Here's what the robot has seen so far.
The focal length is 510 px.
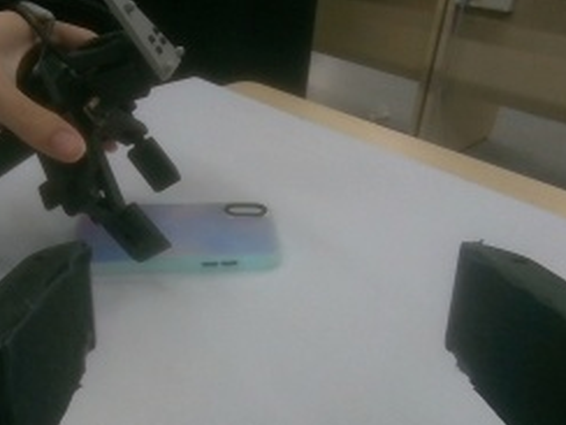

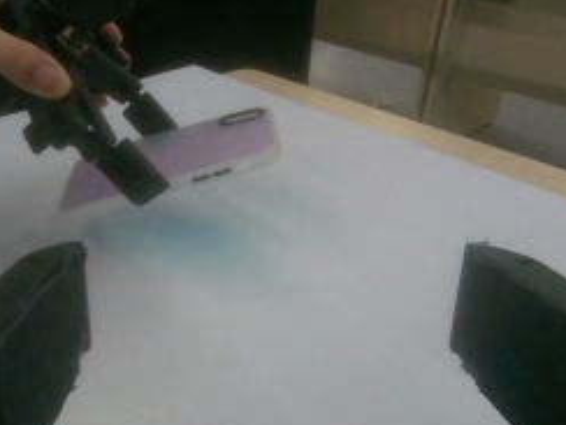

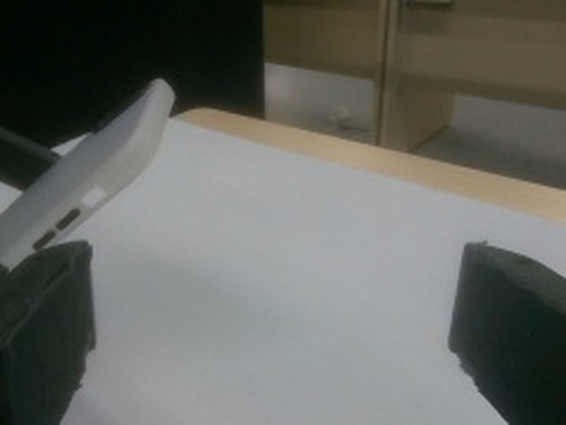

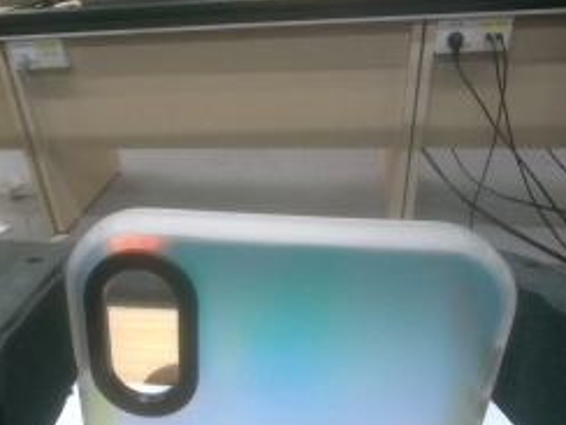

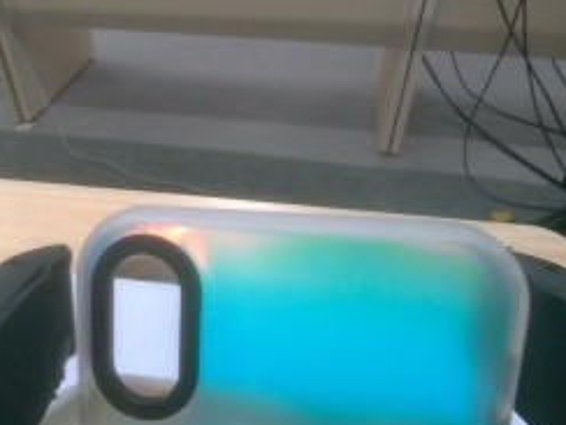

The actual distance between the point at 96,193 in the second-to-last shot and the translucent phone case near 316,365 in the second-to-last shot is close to 80 in.
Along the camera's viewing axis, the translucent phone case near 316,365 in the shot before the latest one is 3 in out.
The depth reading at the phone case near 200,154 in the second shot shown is 12 in.
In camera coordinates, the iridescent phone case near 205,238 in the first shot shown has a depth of 14 in.
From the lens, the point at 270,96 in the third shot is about 108 in away.
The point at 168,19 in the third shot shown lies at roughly 60 in from the camera.
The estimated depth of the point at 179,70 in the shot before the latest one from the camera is 57 in.
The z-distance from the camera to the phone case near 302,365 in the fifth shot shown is 3 in.
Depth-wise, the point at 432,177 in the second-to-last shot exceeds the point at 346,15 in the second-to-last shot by 39 in.
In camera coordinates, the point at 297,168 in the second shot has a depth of 17 in.
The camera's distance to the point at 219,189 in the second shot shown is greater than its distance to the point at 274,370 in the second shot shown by 6 in.
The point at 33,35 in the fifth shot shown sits 61 in from the camera.
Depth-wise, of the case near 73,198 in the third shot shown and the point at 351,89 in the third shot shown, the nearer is the case near 73,198 in the third shot shown.
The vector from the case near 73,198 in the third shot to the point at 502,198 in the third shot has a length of 16 in.
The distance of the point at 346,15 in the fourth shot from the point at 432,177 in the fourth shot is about 43 in.
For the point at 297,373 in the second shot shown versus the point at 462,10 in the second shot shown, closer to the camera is the point at 297,373 in the second shot shown.
